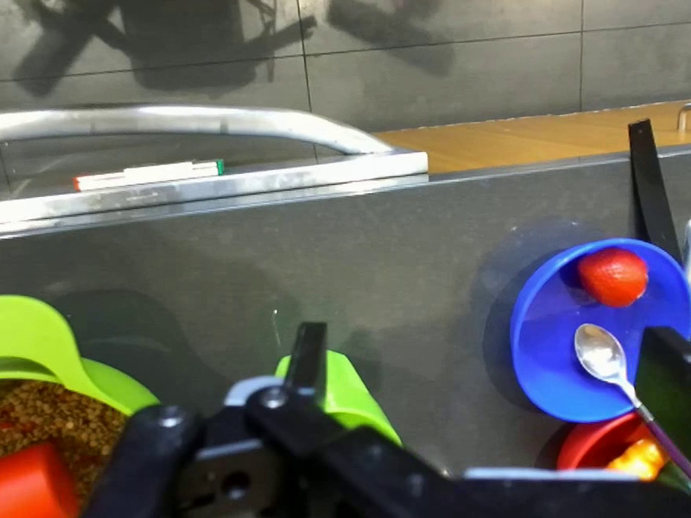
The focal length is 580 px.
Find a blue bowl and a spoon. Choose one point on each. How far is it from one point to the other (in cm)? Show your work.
Blue bowl: at (555, 307), depth ≈ 44.3 cm
Spoon: at (597, 346), depth ≈ 45.0 cm
Offset in the image plane ≈ 4.7 cm
Depth offset = 45.0 - 44.3 = 0.7 cm
Straight-line distance = √(offset in the image plane² + depth offset²) = √(4.7² + 0.7²) = 4.8 cm
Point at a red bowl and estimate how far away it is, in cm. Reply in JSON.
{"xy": [597, 441], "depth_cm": 45.7}
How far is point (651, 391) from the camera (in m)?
0.154
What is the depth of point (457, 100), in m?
1.275
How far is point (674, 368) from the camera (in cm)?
14.2
